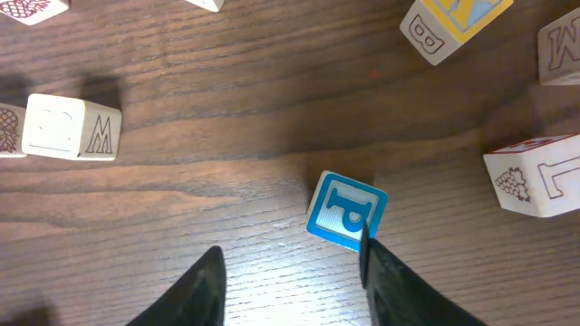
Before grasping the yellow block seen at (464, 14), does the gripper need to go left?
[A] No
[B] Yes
[A] No
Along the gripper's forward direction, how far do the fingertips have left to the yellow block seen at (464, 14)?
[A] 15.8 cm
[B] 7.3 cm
[B] 7.3 cm
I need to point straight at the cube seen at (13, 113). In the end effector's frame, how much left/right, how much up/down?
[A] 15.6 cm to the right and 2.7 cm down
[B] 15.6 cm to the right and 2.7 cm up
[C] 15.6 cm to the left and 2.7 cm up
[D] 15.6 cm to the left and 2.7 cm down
[C] 15.6 cm to the left and 2.7 cm up
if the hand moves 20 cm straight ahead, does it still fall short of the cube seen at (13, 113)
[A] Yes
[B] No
[B] No
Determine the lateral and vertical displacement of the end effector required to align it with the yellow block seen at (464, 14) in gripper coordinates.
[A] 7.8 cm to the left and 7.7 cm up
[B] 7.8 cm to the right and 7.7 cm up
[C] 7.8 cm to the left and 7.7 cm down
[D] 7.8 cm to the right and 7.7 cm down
[B] 7.8 cm to the right and 7.7 cm up
